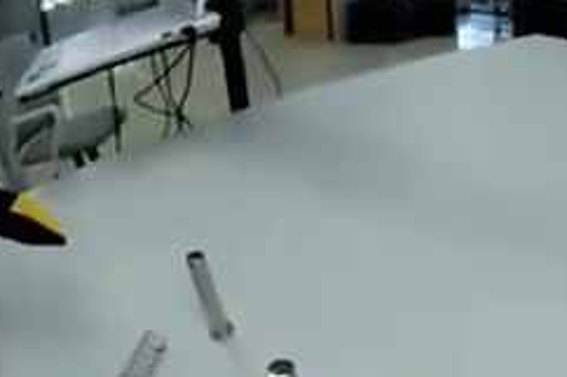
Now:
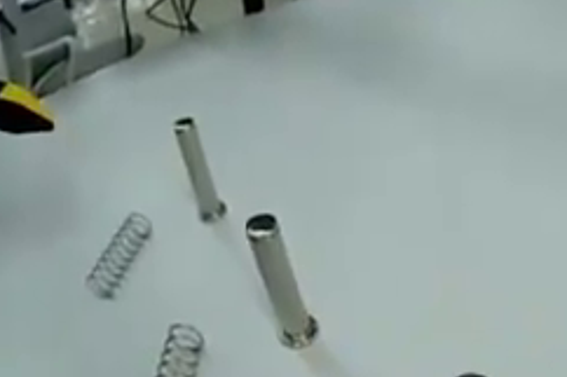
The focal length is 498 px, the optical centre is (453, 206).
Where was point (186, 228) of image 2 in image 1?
[198, 344]
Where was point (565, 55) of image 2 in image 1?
[538, 160]
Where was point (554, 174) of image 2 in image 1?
[528, 291]
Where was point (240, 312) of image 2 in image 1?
out of view
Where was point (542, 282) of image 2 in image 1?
out of view
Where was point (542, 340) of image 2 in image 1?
out of view
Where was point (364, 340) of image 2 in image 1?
out of view
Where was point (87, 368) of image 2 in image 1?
out of view
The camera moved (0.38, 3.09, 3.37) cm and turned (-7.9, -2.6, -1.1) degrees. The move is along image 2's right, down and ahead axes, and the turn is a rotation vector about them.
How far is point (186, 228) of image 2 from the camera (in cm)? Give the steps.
Same point in image 1: (198, 344)
Lens distortion: too large to triangulate
Depth by eye ≈ 24.8 cm
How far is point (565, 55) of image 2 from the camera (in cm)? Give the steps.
Same point in image 1: (538, 160)
Lens distortion: too large to triangulate
Depth by eye ≈ 45.0 cm
